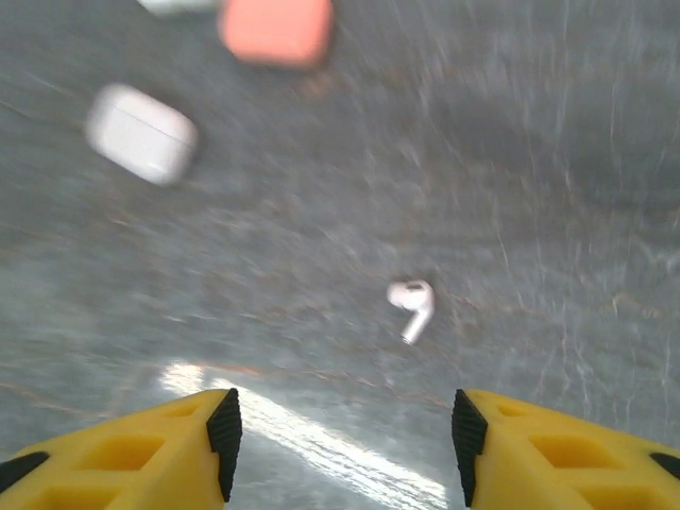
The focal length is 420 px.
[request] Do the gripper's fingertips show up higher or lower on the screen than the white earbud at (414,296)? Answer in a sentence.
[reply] The gripper's fingertips are lower in the picture.
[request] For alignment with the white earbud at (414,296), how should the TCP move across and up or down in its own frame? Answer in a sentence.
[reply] The in-plane displacement from the gripper axis to the white earbud at (414,296) amounts to 3.5 centimetres to the right and 3.9 centimetres down.
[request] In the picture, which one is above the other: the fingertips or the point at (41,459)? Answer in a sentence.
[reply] The fingertips appear above the point at (41,459) in the picture.
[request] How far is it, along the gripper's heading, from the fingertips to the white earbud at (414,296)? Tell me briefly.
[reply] Estimated 10.8 centimetres.
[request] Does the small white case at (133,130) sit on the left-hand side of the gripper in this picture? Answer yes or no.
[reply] yes
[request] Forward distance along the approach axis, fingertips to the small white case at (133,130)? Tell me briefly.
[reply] Looks like 17.6 centimetres.
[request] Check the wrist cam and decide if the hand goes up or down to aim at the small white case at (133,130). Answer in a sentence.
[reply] Go up.
